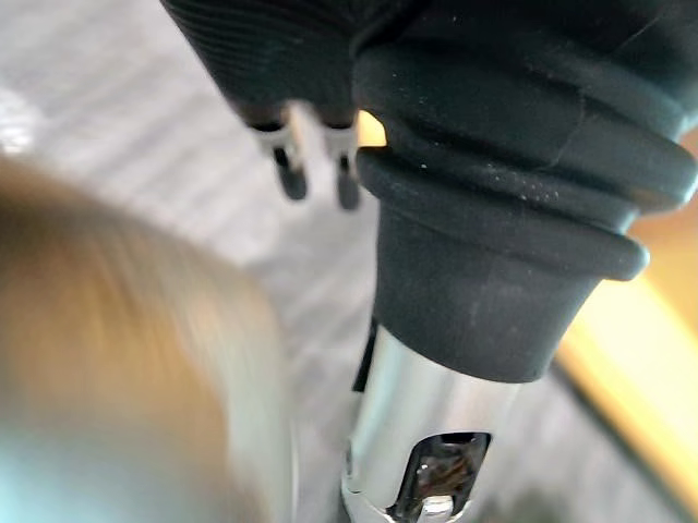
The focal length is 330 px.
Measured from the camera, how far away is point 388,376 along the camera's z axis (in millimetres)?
76

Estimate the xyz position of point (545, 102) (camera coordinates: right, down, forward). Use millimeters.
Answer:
(30, -27, 53)

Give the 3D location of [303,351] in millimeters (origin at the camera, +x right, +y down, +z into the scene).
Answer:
(-87, 125, 514)

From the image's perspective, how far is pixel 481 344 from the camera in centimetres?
6.4

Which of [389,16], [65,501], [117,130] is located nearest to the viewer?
[389,16]

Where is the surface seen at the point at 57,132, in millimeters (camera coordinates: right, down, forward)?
(-451, -208, 488)

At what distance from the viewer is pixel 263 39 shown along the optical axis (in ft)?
0.23

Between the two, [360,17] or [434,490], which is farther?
[434,490]

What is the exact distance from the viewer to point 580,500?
0.56 m

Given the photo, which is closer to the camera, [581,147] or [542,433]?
[581,147]

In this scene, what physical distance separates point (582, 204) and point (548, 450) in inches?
25.73

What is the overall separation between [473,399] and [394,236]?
0.04 m

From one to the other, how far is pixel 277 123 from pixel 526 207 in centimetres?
9.3

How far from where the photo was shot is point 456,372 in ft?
0.22

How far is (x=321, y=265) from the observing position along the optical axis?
1.770 feet

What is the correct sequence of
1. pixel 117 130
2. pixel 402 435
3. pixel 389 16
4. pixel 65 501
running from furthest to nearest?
pixel 117 130 → pixel 65 501 → pixel 402 435 → pixel 389 16

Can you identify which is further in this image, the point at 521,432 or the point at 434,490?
the point at 521,432

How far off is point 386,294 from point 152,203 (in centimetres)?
54.1

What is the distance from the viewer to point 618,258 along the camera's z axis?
61mm

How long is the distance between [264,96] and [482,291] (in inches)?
3.14

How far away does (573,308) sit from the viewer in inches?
2.53

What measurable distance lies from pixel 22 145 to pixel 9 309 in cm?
54.4

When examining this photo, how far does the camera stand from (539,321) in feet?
0.20
